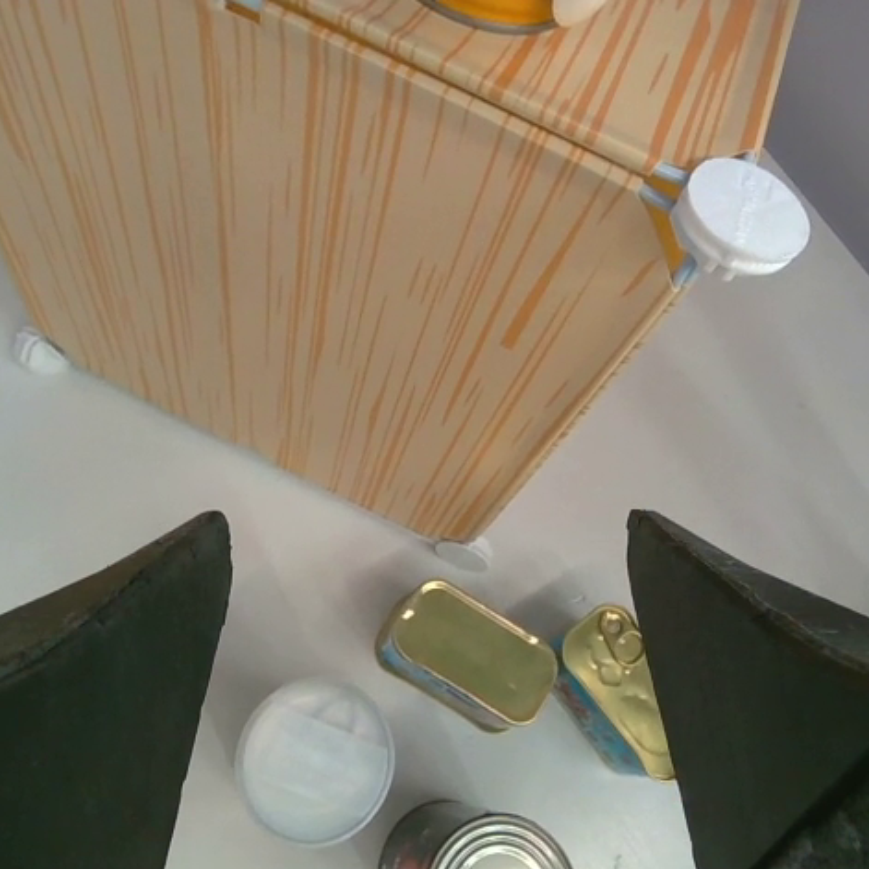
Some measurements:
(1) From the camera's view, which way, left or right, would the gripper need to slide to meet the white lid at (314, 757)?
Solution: left
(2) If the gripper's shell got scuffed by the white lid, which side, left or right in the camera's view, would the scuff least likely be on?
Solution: right
